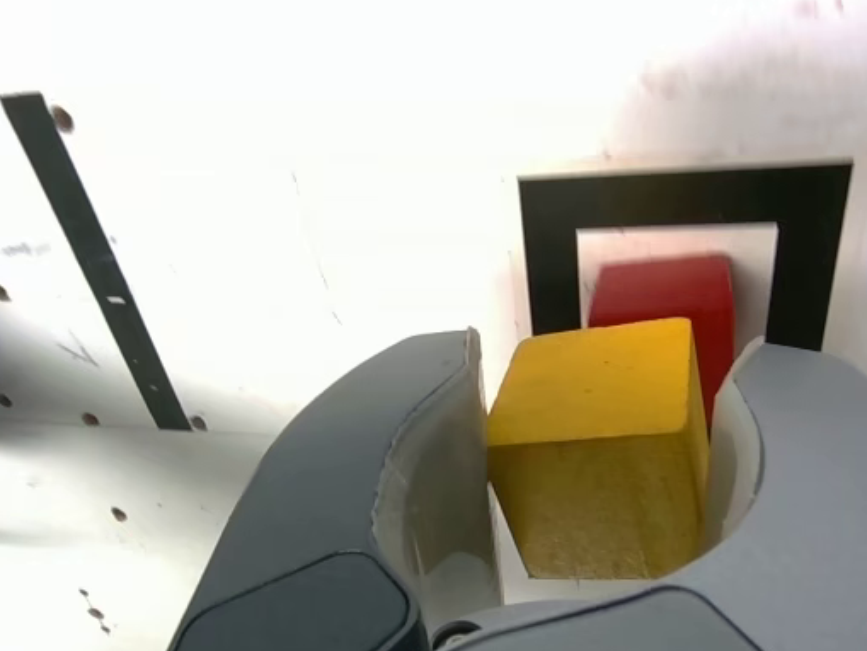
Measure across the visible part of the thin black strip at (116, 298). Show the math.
Actual span ≈ 14.8 cm
Opposite edges: (18, 94), (179, 429)
Span in pixels = √((179 - 18)² + (429 - 94)²) = 372 px
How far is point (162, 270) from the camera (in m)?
0.267
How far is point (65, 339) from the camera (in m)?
0.303
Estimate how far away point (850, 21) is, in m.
0.169
